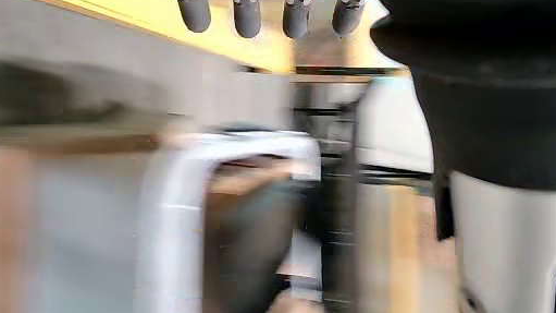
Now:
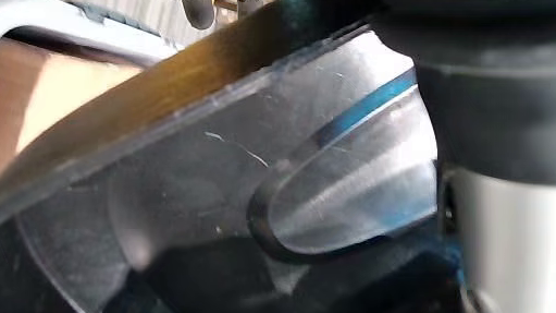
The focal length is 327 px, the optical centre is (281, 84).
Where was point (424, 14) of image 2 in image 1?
on the gripper
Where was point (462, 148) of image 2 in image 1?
on the gripper
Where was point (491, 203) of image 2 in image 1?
on the gripper
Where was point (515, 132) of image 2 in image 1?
on the gripper
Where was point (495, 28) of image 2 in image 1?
on the gripper
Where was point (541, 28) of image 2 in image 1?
on the gripper
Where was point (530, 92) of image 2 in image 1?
on the gripper
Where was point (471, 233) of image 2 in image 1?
on the gripper
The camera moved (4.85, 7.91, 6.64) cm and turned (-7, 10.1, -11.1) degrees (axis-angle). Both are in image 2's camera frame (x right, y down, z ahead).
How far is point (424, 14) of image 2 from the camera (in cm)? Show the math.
In image 1: it moves with the camera, so can't triangulate
Depth by eye ≈ 5.8 cm
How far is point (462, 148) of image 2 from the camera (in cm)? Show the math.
In image 1: it moves with the camera, so can't triangulate
Depth by eye ≈ 6.2 cm
